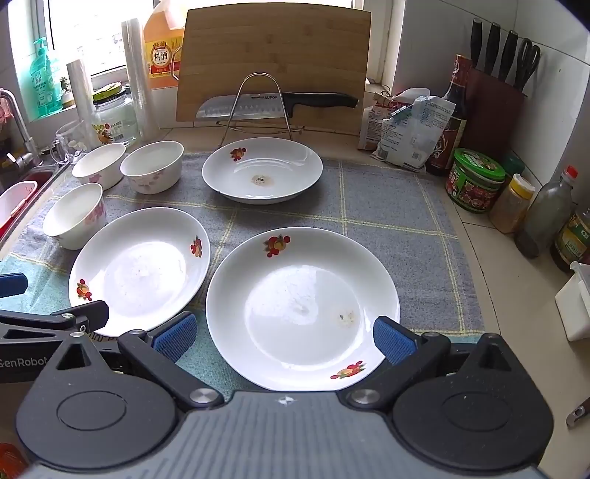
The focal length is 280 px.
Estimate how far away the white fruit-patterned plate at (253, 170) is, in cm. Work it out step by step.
Physical size ≈ 17.6 cm
Opposite edges: (202, 170), (322, 170)
Apparent size = 322 - 202 = 120 px
Distance from the camera = focal length * physical size / apparent size = 280 * 17.6 / 120 = 41.1 cm
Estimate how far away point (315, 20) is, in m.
0.350
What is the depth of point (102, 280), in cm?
27.5
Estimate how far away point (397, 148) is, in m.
0.436
